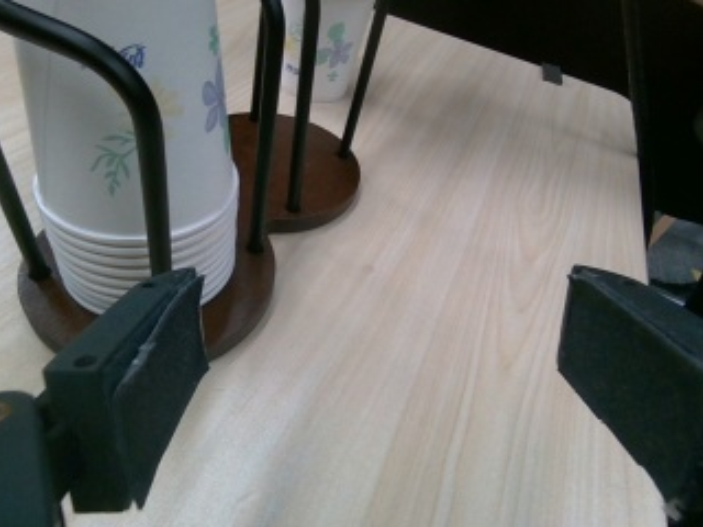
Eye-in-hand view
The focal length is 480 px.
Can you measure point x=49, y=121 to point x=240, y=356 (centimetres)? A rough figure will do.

11 centimetres or so.

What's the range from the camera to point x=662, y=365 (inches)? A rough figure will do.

I'd estimate 3 inches.

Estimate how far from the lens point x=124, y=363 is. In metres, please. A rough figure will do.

That's 0.07 metres.

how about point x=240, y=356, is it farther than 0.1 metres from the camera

yes

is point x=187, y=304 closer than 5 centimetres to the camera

no

